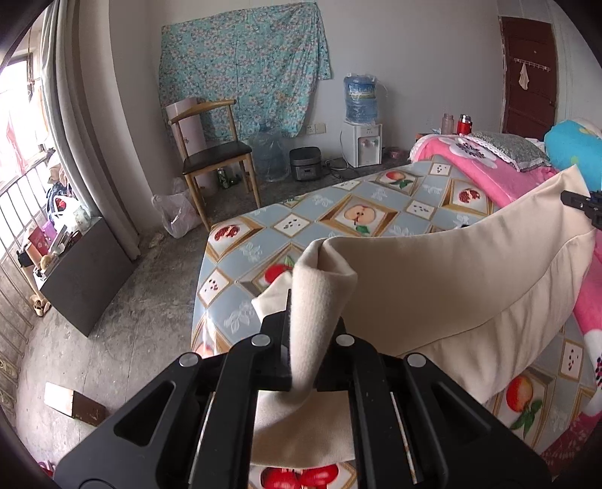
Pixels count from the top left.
Can you tell me which is farther away, point column 316, row 204 or point column 306, row 135? Answer in JSON. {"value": "point column 306, row 135"}
how far away is point column 369, row 86 from the camera in this shot
Measure in m. Answer in JSON. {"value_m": 1.40}
depth check: point column 392, row 164 beyond point column 297, row 254? Answer in JSON. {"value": true}
How far away from the viewer does point column 375, row 130 sit? Measure in m. Answer in JSON. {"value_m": 1.63}
Looking at this photo, what's the depth of point column 420, row 98? Measure in m. Answer in JSON. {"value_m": 1.69}
